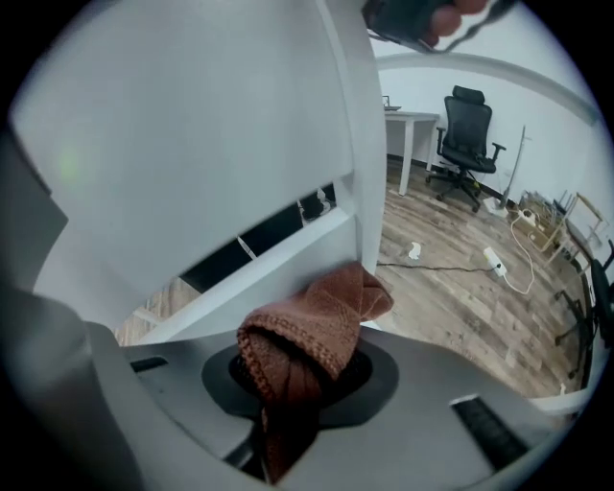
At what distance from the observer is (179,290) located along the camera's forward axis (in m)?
1.026

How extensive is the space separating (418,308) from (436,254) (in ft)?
1.320

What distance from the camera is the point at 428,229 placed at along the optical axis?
0.889 meters

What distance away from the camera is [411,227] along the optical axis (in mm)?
940

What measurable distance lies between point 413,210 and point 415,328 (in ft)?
3.059

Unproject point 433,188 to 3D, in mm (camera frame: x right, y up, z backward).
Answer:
(1325, 582, -1178)

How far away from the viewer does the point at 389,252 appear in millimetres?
856

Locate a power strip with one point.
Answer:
(494, 258)

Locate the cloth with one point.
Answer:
(312, 336)

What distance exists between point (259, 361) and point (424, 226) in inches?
49.82

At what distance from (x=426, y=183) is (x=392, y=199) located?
0.569 m

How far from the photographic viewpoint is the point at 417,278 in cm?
69.8

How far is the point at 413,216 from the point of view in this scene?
1.009 meters

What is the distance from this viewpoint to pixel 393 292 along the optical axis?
69.1cm

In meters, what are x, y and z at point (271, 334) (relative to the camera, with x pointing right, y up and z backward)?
(-0.017, -0.043, -0.061)

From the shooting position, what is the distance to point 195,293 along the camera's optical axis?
970 millimetres
